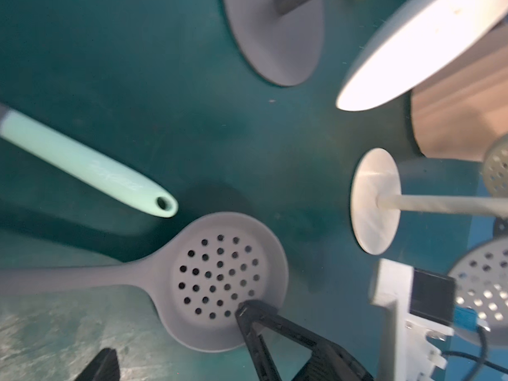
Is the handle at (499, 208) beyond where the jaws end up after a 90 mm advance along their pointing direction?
yes

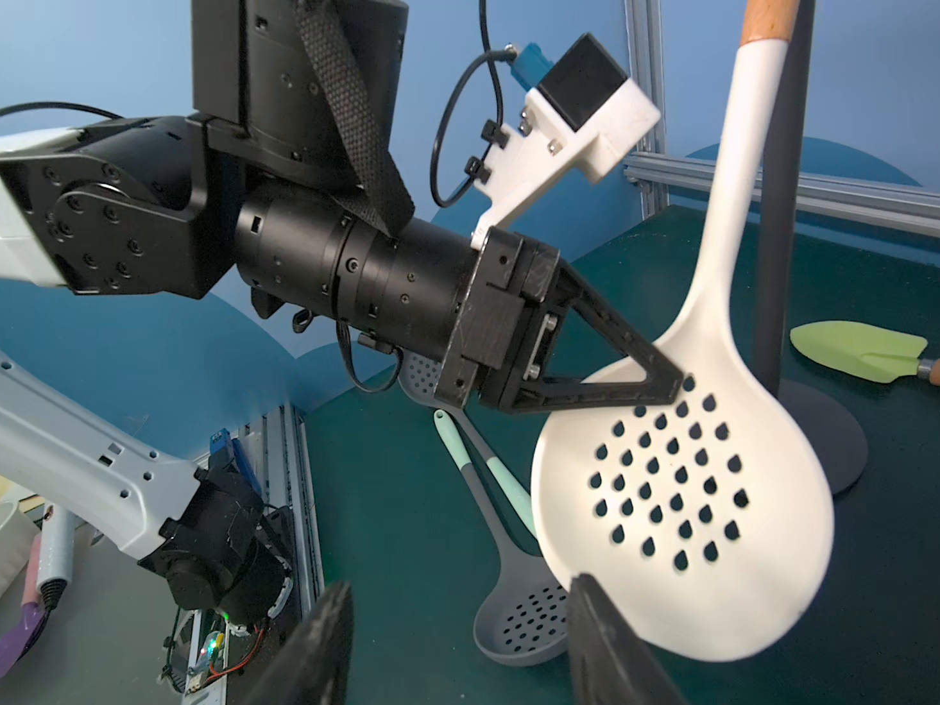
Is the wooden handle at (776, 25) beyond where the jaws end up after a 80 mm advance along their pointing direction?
yes

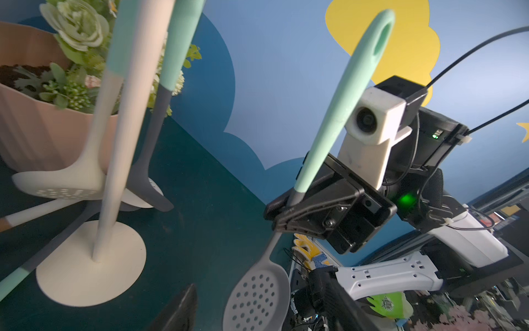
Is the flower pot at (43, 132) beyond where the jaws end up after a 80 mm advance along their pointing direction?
yes

